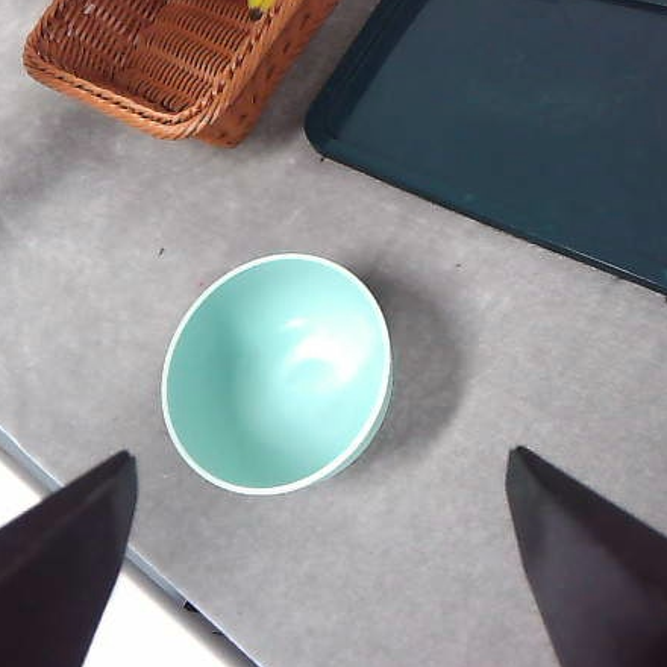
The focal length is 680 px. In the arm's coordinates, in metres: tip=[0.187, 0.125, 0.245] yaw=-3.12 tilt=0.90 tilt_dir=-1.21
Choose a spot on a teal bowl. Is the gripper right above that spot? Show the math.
Teal bowl: pixel (276, 373)
Spot straight below the gripper: (511, 581)
Error right in the image: about -0.115 m
Error up in the image: about 0.111 m
Image right, in the arm's axes = (cos(yaw), sin(yaw)) = (cos(-3.12), sin(-3.12)) = (-1.000, -0.022)
Image up, in the arm's axes = (-sin(yaw), cos(yaw)) = (0.022, -1.000)
Move = error right * image right + error up * image up = -0.115 * (-1.000, -0.022) + 0.111 * (0.022, -1.000) = (0.117, -0.108) m
Goal = tip + move = (0.187, 0.125) + (0.117, -0.108) = (0.304, 0.017) m
Length of the move = sqrt(0.117^2 + (-0.108)^2) = 0.159 m
Lined up (within 0.02 m)? 0.159 >= 0.02, so no
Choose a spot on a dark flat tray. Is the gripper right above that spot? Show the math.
Dark flat tray: pixel (567, 112)
Spot straight below the gripper: (511, 581)
Error right in the image: about 0.060 m
Error up in the image: about 0.239 m
Image right, in the arm's axes = (cos(yaw), sin(yaw)) = (cos(-3.12), sin(-3.12)) = (-1.000, -0.022)
Image up, in the arm's axes = (-sin(yaw), cos(yaw)) = (0.022, -1.000)
Move = error right * image right + error up * image up = 0.060 * (-1.000, -0.022) + 0.239 * (0.022, -1.000) = (-0.055, -0.240) m
Goal = tip + move = (0.187, 0.125) + (-0.055, -0.240) = (0.132, -0.115) m
Length of the move = sqrt((-0.055)^2 + (-0.240)^2) = 0.246 m
Lined up (within 0.02 m)? 0.246 >= 0.02, so no
